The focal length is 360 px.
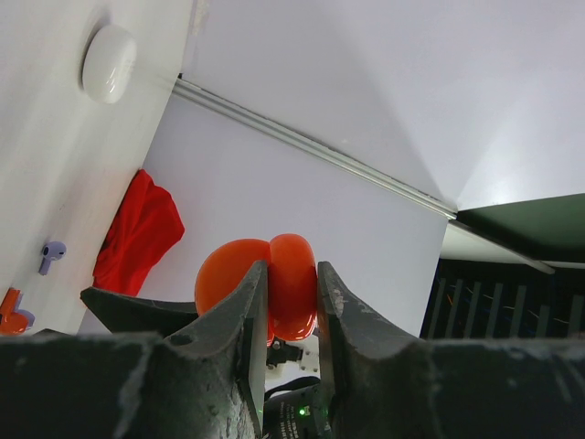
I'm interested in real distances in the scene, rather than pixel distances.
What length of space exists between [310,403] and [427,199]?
941 millimetres

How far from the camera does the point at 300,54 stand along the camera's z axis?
64.2 cm

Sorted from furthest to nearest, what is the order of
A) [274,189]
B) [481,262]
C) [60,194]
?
[481,262] > [274,189] > [60,194]

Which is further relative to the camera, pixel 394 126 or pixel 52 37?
pixel 394 126

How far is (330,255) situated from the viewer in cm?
99.6

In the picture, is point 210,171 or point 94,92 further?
point 210,171

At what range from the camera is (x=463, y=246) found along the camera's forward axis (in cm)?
202.6

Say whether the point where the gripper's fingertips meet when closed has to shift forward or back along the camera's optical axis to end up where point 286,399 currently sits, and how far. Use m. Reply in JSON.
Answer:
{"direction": "forward", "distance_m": 0.140}

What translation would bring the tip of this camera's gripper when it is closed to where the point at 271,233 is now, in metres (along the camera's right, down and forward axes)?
(-0.068, 0.020, 0.783)

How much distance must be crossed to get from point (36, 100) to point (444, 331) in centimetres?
253.6

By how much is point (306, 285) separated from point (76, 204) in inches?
10.73

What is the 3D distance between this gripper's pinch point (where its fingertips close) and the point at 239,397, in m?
0.083

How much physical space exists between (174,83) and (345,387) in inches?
33.01

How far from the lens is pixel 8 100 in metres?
0.142

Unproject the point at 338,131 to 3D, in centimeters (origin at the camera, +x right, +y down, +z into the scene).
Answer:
(10.1, -21.7, 88.7)

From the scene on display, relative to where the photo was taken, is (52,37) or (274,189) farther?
(274,189)

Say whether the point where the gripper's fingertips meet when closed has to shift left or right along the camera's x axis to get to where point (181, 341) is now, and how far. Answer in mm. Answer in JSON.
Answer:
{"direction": "left", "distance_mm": 20}

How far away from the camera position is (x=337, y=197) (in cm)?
101.2

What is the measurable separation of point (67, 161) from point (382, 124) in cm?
67.4

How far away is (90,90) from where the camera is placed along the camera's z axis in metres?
0.215

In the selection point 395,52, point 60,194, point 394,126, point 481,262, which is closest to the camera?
point 60,194

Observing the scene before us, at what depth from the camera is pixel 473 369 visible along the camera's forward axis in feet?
0.107

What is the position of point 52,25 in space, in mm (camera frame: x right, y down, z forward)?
(-108, -85, 155)

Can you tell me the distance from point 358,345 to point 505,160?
85.7cm

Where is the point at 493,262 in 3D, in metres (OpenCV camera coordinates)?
(1.206, 0.273, 2.189)

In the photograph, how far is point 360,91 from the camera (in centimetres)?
69.6

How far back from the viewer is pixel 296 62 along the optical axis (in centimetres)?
67.0
